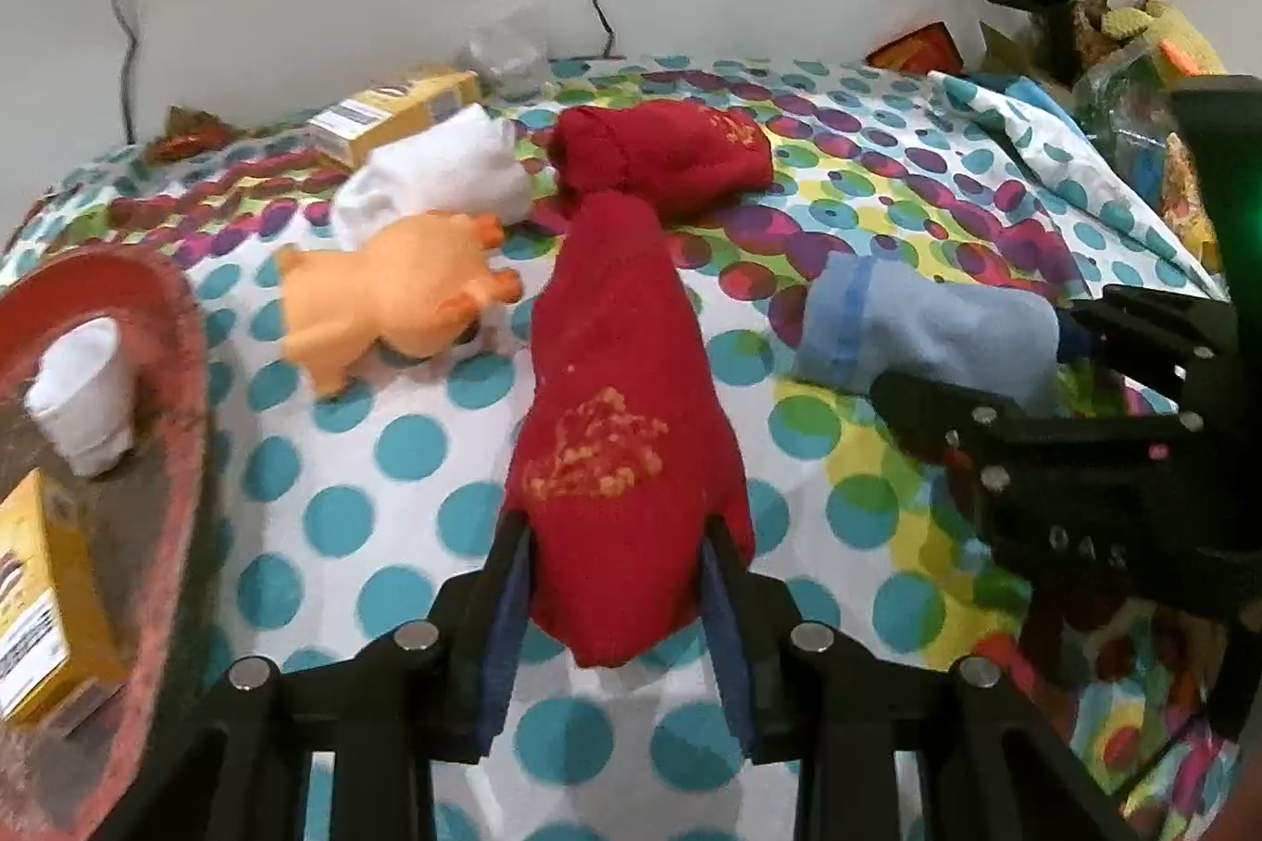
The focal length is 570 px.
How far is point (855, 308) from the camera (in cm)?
16.7
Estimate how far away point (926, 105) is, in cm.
32.6
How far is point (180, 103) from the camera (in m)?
0.296
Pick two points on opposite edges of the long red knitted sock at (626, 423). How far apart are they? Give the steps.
Actual size ~ 4.5 cm
Edge pixels: (516, 449), (718, 403)
Apparent size = sqrt((718 - 516)**2 + (449 - 403)**2) = 207 px
